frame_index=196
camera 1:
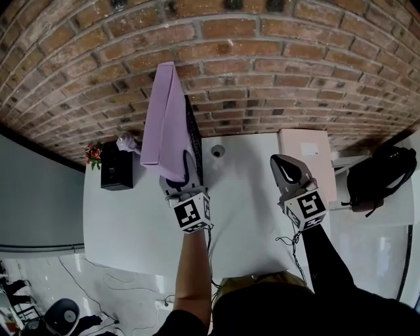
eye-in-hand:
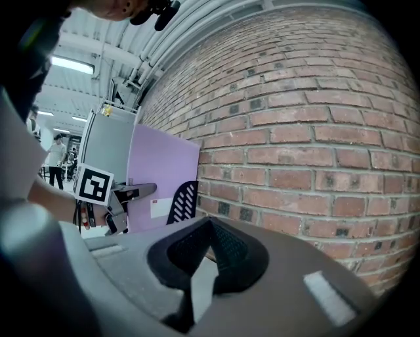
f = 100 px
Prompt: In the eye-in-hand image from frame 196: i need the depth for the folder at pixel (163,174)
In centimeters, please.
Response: 28.3 centimeters

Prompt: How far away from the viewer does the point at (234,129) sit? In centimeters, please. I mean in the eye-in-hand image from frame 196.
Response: 32.5 centimeters

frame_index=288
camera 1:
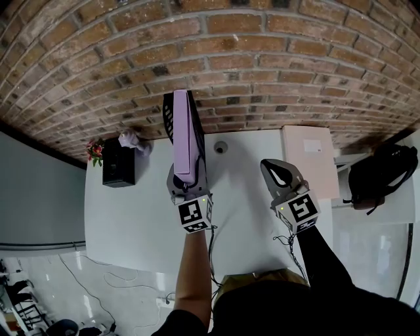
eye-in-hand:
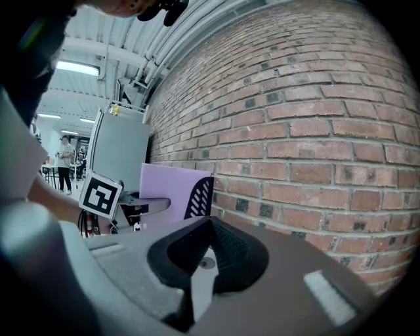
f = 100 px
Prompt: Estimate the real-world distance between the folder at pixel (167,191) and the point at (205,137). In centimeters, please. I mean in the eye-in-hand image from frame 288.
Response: 29.0 centimeters

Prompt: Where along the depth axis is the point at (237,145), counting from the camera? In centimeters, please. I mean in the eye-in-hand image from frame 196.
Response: 31.4 centimeters

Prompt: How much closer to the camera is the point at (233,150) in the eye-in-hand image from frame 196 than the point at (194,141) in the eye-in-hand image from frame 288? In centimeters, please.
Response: 17.4 centimeters

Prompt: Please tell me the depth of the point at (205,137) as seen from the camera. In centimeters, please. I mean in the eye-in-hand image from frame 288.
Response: 43.9 centimeters

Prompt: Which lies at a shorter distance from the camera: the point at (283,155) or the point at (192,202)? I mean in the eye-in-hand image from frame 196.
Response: the point at (283,155)

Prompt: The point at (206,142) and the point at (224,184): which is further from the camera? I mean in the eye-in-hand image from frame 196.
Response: the point at (206,142)

